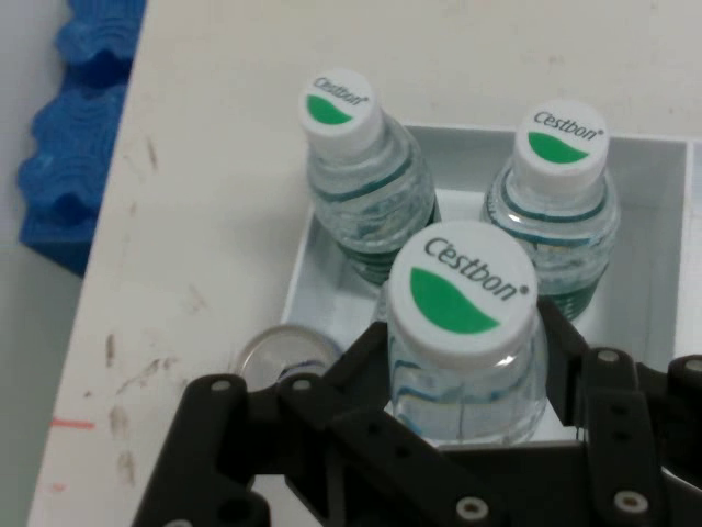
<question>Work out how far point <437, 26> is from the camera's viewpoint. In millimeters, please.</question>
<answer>Roughly 492 millimeters from the viewpoint.</answer>
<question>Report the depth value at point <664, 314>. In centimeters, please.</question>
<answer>That's 33.9 centimeters.</answer>
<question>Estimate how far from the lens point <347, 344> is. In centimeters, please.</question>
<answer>Its depth is about 41.5 centimeters.</answer>
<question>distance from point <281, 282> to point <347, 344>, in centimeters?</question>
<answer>About 6.5 centimeters apart.</answer>
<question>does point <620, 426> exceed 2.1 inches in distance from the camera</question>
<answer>Yes</answer>
